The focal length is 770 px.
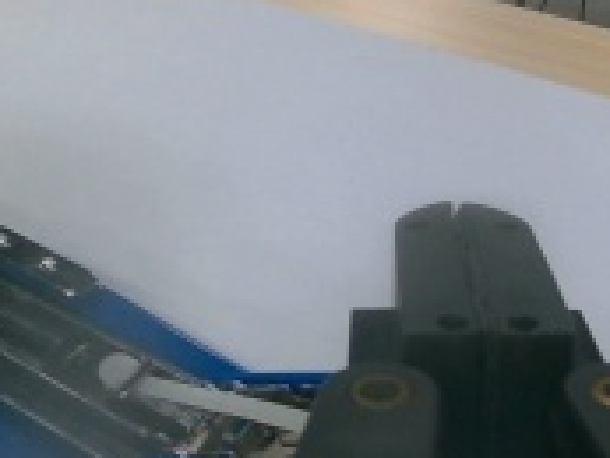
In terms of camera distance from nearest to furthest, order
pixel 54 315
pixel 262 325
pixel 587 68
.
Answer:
pixel 54 315 < pixel 262 325 < pixel 587 68

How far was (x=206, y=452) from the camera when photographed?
132 mm

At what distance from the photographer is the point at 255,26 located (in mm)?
326

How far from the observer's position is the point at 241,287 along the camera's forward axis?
21.3 centimetres

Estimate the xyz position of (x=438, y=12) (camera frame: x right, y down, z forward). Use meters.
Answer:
(0.068, -0.109, 0.380)

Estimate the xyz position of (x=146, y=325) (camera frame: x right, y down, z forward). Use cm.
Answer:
(-3.7, 2.3, 18.8)

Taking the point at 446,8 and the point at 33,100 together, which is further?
the point at 446,8

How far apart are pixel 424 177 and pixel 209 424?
131 millimetres

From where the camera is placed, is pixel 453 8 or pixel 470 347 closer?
pixel 470 347

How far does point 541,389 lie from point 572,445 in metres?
0.01

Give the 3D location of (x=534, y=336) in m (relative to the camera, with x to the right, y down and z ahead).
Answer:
(0.023, 0.011, 0.076)

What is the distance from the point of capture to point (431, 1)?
38.9 centimetres

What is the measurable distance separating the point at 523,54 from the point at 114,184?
7.86 inches

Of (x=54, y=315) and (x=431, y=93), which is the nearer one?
(x=54, y=315)

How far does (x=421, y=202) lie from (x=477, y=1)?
19.5 cm

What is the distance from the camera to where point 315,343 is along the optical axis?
7.73 inches

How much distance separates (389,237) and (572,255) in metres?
0.05

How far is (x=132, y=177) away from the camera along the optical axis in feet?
0.82

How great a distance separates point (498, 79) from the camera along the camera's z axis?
0.29 metres

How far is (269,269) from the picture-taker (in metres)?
0.22

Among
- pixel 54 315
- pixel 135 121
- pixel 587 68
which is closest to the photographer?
pixel 54 315

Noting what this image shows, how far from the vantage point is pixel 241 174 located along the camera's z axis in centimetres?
25.1

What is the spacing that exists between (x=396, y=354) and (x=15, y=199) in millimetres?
193
